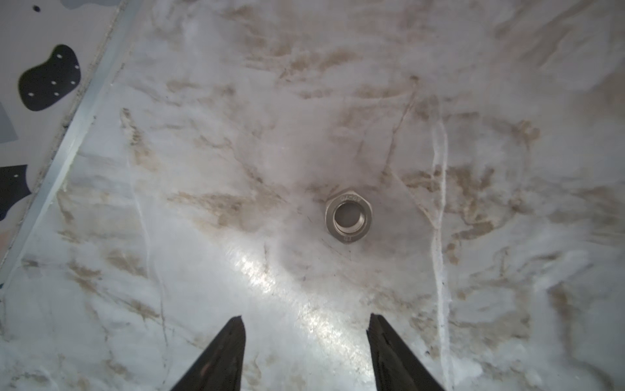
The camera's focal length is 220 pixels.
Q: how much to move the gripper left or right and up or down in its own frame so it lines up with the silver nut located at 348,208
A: right by 2.3 centimetres; up by 3.2 centimetres
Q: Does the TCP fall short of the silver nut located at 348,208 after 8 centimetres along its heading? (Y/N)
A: N
